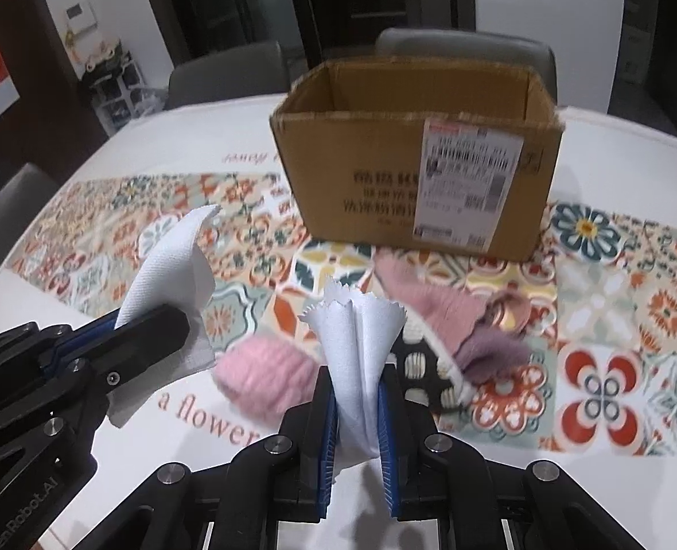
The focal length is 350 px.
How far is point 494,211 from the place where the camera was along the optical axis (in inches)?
10.70

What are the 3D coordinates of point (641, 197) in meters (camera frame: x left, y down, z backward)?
(-0.403, -0.108, -0.335)

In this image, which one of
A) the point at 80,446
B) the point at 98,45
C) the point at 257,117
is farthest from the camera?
the point at 98,45

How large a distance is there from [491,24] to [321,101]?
45.41 inches

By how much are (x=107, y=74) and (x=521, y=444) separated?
2321 mm

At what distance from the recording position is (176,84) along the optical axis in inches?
30.65

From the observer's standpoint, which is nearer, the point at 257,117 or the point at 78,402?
the point at 78,402

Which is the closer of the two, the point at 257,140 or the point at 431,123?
the point at 431,123

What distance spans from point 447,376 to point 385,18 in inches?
134.26

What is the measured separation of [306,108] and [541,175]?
0.747 ft

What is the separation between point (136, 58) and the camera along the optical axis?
1.566 meters

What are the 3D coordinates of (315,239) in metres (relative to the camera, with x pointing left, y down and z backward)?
(0.025, -0.038, -0.385)

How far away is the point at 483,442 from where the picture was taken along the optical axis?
223 millimetres

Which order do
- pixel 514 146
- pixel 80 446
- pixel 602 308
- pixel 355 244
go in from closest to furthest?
pixel 80 446 → pixel 514 146 → pixel 602 308 → pixel 355 244

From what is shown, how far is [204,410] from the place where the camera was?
0.282m

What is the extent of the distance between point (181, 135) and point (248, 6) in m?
1.221

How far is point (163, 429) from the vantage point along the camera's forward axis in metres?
0.276

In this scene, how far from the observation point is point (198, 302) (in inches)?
4.91

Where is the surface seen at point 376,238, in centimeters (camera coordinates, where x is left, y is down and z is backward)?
(-3.7, -3.6, -34.6)

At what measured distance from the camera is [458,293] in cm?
24.5

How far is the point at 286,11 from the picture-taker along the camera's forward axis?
2.304 metres

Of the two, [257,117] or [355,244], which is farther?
[257,117]

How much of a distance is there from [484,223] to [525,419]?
167 mm
